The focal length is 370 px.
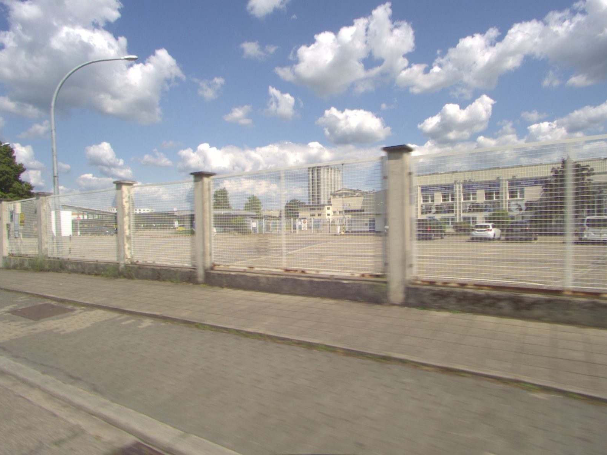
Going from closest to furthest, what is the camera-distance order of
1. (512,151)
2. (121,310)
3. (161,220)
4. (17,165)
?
(512,151)
(121,310)
(161,220)
(17,165)

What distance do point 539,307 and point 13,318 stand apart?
8.36 meters

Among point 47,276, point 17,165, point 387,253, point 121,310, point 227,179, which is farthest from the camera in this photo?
point 17,165

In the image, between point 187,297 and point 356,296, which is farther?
point 187,297

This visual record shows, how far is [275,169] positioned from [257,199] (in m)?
0.71

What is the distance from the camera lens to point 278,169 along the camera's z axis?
23.2 ft

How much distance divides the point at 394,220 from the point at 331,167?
149 cm

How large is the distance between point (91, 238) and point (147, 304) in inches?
213

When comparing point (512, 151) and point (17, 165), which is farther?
point (17, 165)

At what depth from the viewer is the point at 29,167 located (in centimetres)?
5110

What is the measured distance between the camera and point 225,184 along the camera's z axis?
7.90 meters

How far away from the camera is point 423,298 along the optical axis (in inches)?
217

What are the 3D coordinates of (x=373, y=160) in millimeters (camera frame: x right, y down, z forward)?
(1140, -1041, 6053)

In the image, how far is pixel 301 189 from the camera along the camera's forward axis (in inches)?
267

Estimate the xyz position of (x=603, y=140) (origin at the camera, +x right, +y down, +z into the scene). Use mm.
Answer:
(3637, -1022, 4435)

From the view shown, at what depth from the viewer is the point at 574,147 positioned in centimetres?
457

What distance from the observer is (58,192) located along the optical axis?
13.4 meters

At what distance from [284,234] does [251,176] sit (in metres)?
1.36

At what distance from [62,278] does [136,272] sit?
2.44 m

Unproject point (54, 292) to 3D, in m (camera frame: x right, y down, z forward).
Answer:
(-5.52, 1.38, 8.41)

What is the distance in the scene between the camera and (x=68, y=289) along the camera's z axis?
28.0 ft

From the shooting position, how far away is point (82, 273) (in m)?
11.0

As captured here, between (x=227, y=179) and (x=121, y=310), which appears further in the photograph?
(x=227, y=179)
